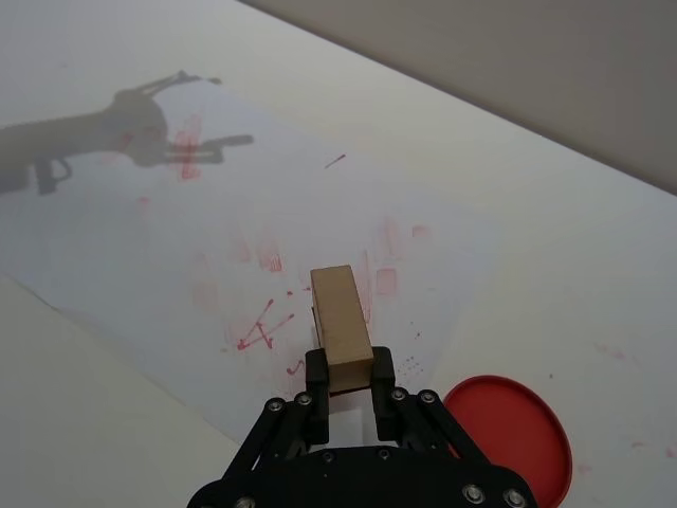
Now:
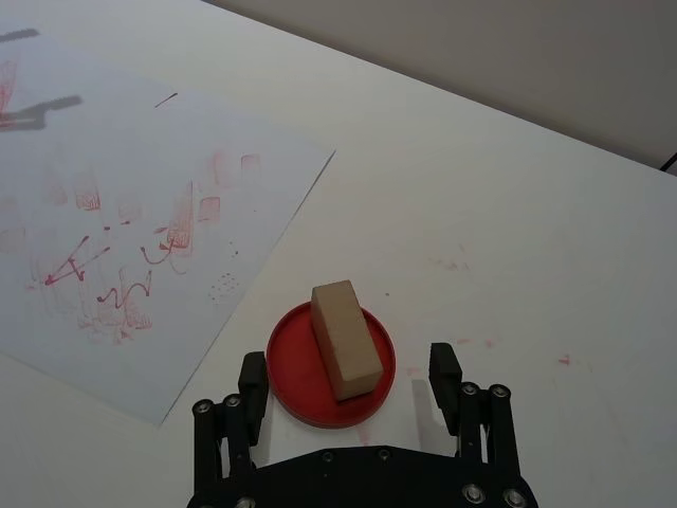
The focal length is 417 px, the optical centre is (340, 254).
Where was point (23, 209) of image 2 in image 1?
[212, 265]
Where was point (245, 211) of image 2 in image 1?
[421, 286]
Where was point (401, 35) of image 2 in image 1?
[561, 107]
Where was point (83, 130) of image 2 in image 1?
[261, 188]
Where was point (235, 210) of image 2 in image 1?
[410, 284]
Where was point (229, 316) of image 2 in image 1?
hidden
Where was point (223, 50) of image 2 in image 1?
[384, 112]
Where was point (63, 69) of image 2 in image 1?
[241, 124]
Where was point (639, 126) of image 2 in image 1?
out of view
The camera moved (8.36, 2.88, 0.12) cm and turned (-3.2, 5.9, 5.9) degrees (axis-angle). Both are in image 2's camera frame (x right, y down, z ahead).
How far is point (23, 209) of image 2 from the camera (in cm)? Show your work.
In image 1: (212, 265)
Lens distortion: small
Without the rotation = (212, 265) rotated by (3.2, -5.9, -5.9) degrees = (164, 258)
Disparity in x = 164 - 23 = 141 px
Pixels from centre = 164 - 340 = -176 px
Depth = (focal length * move right - pixels from centre * move ahead) / disparity = (417 * 8.36 - (-176) * 0.12) / 141 = (3486.12 - (-21.12)) / 141 = 3507.24 / 141 = 24.9 cm
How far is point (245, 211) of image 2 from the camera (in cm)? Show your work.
In image 1: (421, 286)
Lens distortion: small
Without the rotation = (421, 286) rotated by (3.2, -5.9, -5.9) degrees = (379, 256)
Disparity in x = 379 - 245 = 134 px
Pixels from centre = 379 - 340 = 39 px
Depth = (focal length * move right - pixels from centre * move ahead) / disparity = (417 * 8.36 - 39 * 0.12) / 134 = (3486.12 - 4.68) / 134 = 3481.44 / 134 = 26.0 cm
